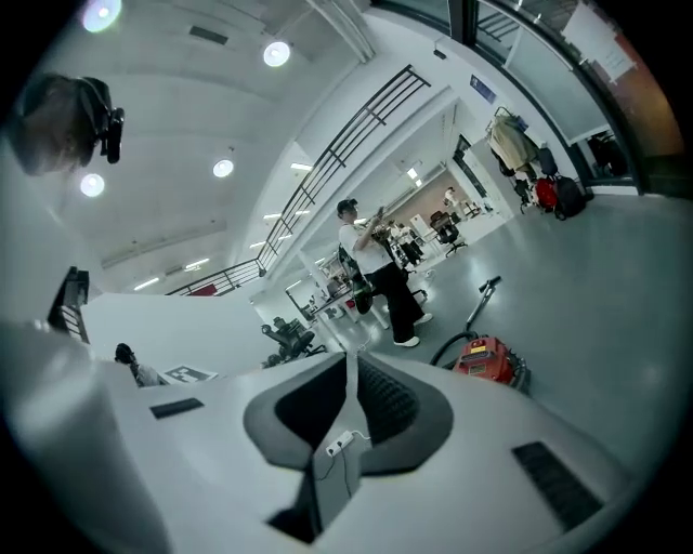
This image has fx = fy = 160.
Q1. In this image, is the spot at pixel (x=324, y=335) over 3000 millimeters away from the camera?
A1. yes

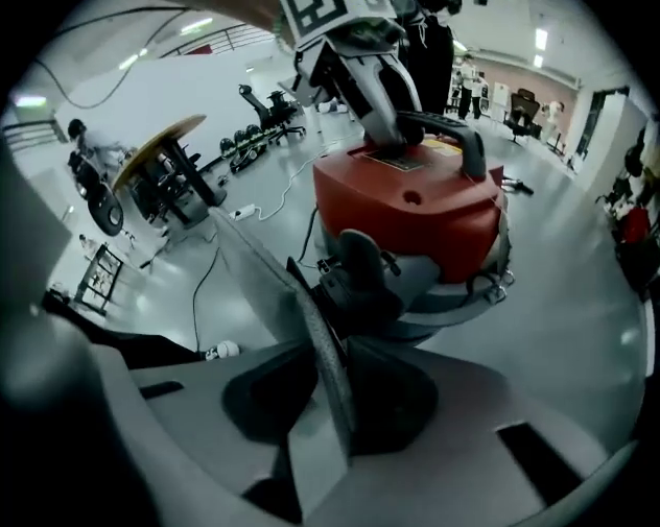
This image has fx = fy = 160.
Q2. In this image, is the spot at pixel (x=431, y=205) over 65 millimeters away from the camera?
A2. yes

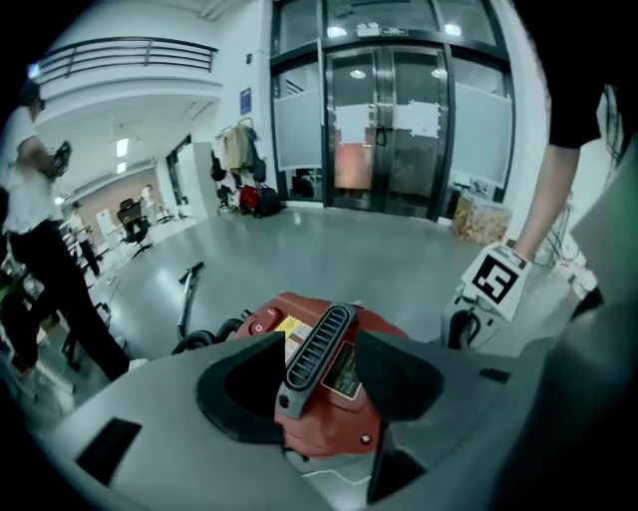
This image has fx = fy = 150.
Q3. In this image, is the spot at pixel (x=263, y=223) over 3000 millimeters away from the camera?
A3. no

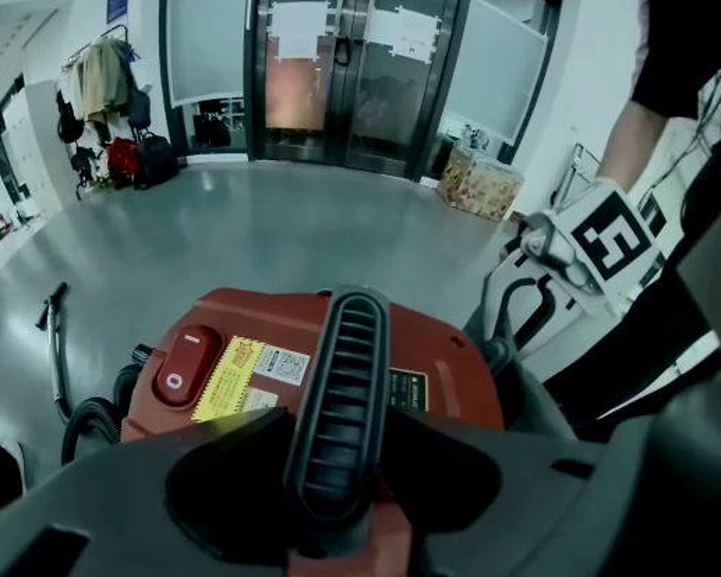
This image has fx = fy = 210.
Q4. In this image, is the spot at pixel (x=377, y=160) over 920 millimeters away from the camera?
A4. yes

